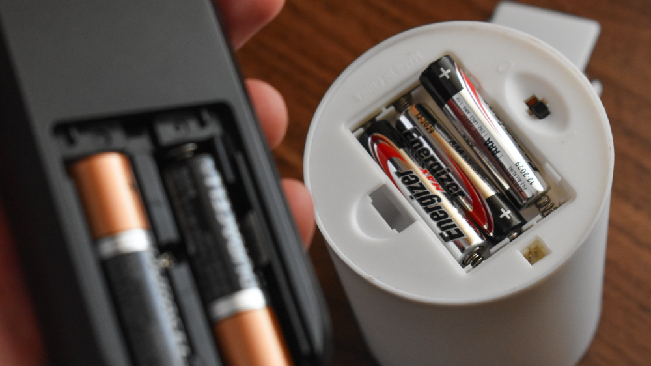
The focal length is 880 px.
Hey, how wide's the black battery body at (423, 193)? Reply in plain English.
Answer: I'd say 0.3 inches.
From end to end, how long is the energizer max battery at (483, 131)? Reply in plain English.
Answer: That's around 1.6 inches.
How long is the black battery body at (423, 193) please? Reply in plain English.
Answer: 1.7 inches.
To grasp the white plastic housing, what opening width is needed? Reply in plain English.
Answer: About 3.2 inches, judging by the image.
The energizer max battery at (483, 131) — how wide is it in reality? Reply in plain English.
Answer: I'd say 0.4 inches.
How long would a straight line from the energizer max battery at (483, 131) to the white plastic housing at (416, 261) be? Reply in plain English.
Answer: Roughly 1.4 inches in a straight line.
